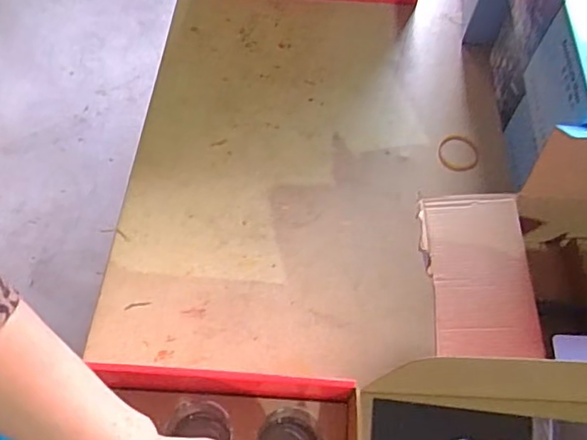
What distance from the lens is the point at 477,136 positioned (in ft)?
2.529

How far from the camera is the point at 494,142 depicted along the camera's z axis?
0.758 m

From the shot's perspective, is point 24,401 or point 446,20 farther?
point 446,20

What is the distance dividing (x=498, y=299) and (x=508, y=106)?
12.85 inches

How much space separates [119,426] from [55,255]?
1159mm

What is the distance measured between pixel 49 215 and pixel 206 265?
99.0 centimetres

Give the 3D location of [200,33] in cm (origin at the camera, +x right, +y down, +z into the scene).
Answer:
(-14.1, -28.3, 85.0)

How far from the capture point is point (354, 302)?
0.655m

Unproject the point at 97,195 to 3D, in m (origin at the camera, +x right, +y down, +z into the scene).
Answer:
(-0.536, -0.067, 1.527)

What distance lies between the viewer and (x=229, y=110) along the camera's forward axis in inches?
30.75

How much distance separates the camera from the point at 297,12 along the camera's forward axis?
890 millimetres

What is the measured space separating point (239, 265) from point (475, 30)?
19.98 inches

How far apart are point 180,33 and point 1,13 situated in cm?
121.0

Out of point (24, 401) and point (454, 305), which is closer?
point (24, 401)

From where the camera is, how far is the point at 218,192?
2.371 feet

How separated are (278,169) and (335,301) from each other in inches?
7.64

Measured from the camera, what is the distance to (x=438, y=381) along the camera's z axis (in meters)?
0.493

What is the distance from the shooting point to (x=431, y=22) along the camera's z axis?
0.895m

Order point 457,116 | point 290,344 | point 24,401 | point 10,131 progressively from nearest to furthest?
point 24,401 → point 290,344 → point 457,116 → point 10,131

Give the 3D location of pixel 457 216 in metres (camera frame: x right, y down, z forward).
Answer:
(0.176, -0.003, 0.601)

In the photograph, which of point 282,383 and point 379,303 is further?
point 379,303

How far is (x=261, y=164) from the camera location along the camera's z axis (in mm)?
744

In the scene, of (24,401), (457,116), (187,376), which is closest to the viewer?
(24,401)
